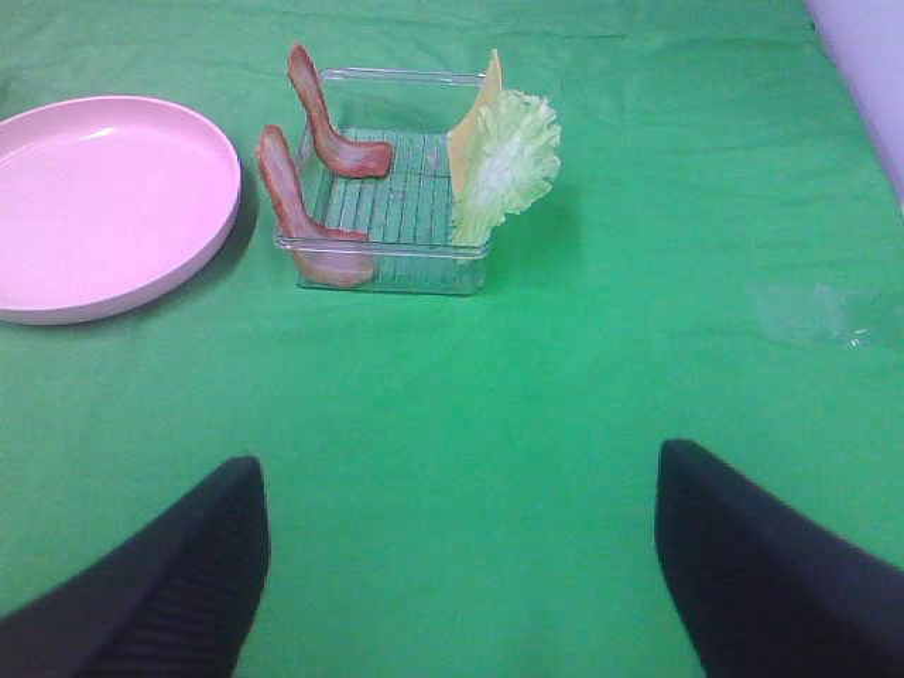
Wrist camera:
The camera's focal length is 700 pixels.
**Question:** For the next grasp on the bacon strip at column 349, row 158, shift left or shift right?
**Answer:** Hmm, left.

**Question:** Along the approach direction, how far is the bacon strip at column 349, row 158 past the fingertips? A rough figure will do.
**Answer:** 44 cm along the approach axis.

